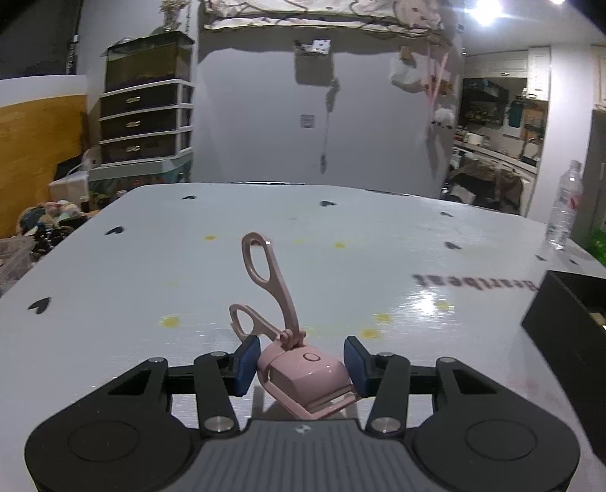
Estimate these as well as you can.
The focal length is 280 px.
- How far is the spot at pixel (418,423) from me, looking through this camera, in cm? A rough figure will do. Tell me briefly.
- Along the camera's viewing axis, the spot at pixel (418,423) is 15 cm out.
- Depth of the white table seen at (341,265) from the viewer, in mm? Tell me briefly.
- From the viewpoint of this photo, the white table seen at (341,265) is 315 mm away.
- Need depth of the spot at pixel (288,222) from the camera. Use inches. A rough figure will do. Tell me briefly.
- The spot at pixel (288,222) lies at roughly 16 in from the camera.
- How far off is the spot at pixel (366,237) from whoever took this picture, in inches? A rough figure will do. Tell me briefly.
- Seen from the camera, the spot at pixel (366,237) lies at a depth of 15 in.
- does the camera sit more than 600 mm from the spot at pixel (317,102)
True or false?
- True.
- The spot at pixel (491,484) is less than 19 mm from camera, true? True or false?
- False.
